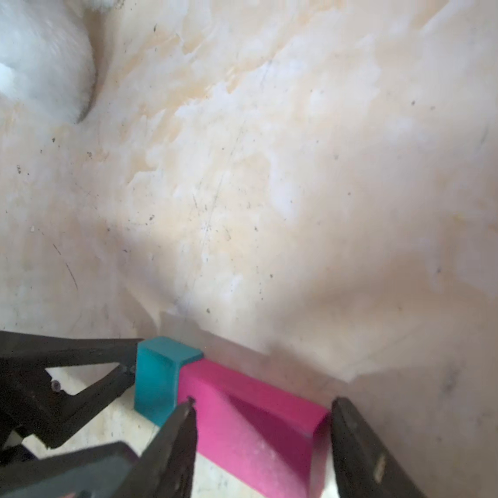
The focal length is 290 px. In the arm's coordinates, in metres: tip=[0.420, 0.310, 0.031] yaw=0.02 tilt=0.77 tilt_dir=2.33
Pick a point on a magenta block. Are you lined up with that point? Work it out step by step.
Magenta block: at (247, 422)
Spot straight below the gripper: (263, 424)
Gap right in the image ≈ -0.007 m
Gap up in the image ≈ -0.001 m
Image right, in the arm's axes = (cos(yaw), sin(yaw)) = (cos(0.02), sin(0.02)) = (1.000, 0.020)
Image up, in the arm's axes = (-sin(yaw), cos(yaw)) = (-0.020, 1.000)
Move = gap right × image right + gap up × image up = -0.007 × (1.000, 0.020) + (-0.001) × (-0.020, 1.000) = (-0.007, -0.001) m
New position = tip + move = (0.420, 0.310) + (-0.007, -0.001) = (0.413, 0.309) m
Length of the move = √((-0.007)² + (-0.001)²) = 0.007 m
Lined up (within 0.02 m)? 0.007 < 0.02, so yes
